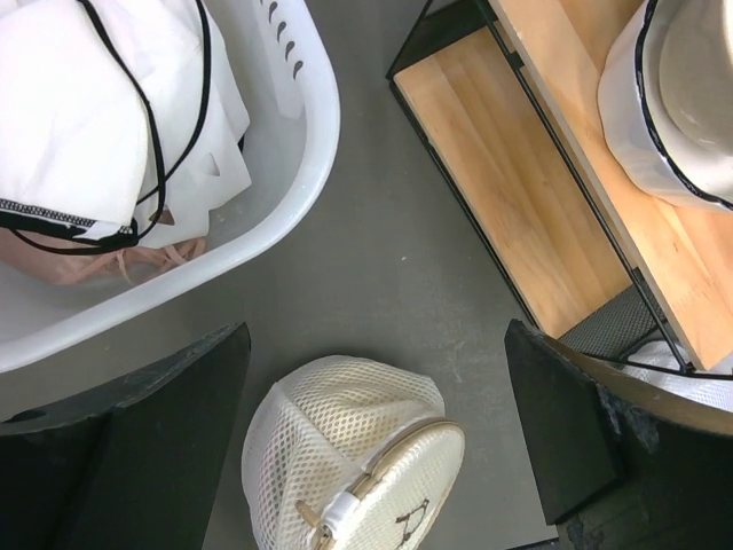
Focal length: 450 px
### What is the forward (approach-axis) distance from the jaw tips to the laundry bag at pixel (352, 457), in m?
0.012 m

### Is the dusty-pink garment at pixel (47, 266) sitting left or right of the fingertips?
Left

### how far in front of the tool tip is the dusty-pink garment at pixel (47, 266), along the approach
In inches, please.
4.8 in

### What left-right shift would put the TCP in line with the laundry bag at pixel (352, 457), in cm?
1.4 cm left

